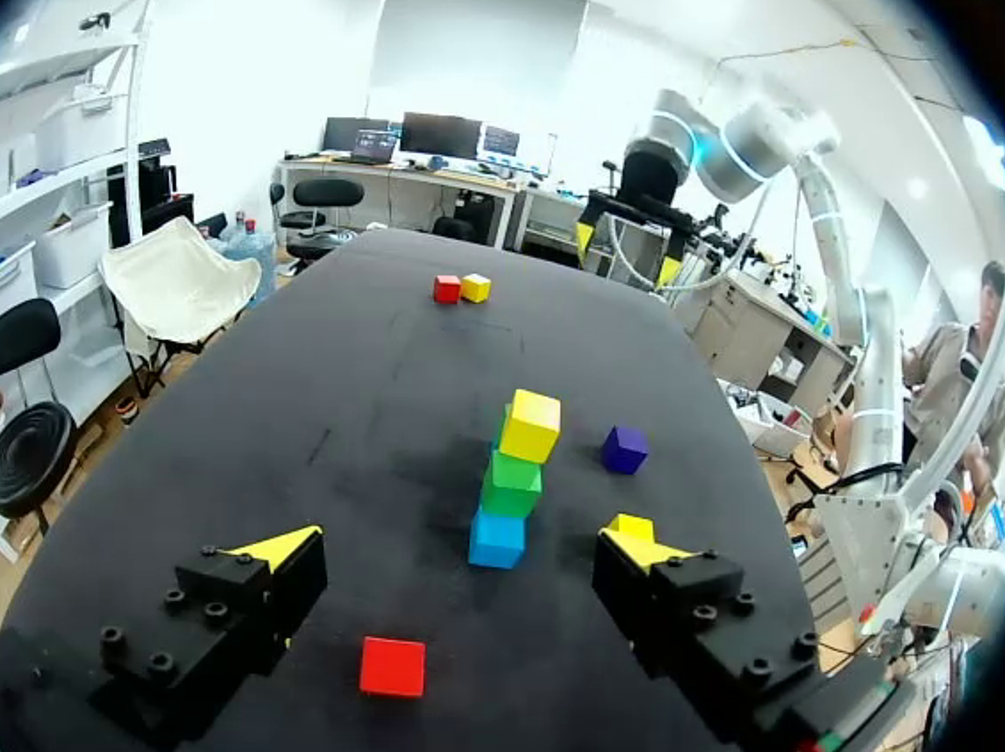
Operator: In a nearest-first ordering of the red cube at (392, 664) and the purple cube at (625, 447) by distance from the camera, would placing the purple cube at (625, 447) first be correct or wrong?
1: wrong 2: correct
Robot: 1
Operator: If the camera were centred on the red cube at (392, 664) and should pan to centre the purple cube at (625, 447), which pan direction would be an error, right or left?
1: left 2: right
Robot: 1
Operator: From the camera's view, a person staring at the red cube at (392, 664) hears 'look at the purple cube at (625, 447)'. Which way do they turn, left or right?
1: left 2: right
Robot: 2
